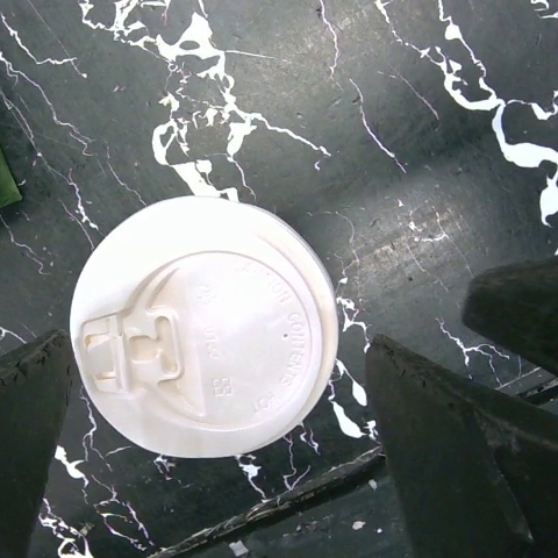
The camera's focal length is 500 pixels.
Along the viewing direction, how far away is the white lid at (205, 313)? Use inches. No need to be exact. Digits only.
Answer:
6
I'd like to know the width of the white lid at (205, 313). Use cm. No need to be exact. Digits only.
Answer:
8
